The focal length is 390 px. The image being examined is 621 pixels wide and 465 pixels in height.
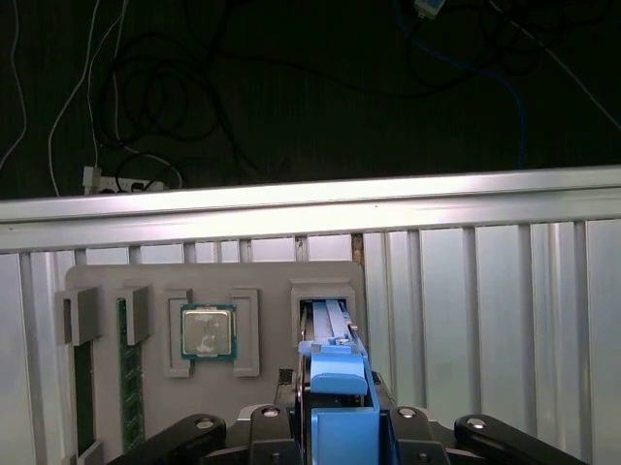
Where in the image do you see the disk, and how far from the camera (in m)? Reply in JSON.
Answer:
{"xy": [328, 328], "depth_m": 0.180}

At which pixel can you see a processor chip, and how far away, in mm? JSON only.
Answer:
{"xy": [208, 330], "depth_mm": 255}

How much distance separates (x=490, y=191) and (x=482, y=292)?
0.238 ft

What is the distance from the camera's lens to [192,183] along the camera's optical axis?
43.94 inches

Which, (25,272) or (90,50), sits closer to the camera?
(25,272)

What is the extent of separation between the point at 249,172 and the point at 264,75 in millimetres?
285

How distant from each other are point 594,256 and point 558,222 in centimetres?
3.6

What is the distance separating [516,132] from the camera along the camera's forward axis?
3.639ft

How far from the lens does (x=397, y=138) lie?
110.9cm

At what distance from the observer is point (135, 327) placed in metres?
0.246

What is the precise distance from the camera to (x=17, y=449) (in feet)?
0.915

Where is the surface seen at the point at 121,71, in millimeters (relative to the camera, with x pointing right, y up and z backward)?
(-552, 488, -1112)

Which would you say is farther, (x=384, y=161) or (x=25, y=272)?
(x=384, y=161)

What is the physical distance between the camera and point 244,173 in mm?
1113

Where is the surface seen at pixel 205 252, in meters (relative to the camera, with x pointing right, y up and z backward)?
(-0.075, -0.011, -0.274)

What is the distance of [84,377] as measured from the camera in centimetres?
26.1

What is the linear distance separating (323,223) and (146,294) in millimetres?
132

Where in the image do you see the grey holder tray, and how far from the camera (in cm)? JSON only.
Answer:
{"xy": [263, 275], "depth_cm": 26.7}

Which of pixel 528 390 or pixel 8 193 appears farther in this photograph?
pixel 8 193

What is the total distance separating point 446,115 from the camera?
1.107 m
